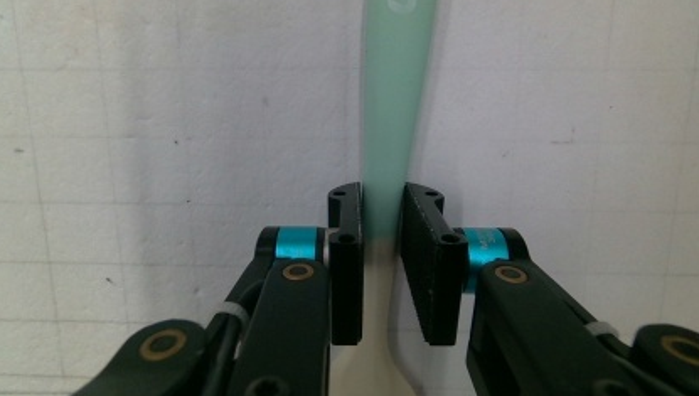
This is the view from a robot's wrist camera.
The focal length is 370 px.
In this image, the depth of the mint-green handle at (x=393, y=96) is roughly 3.6 inches.
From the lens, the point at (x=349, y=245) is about 2.7 inches away.
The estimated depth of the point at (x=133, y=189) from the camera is 4.3 inches.
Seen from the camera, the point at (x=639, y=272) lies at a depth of 4.3 inches.
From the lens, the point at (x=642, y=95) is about 3.9 inches away.
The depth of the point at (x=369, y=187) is 3.7 inches.
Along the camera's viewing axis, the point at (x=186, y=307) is 4.6 inches out.
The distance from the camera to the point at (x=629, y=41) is 3.9 inches.
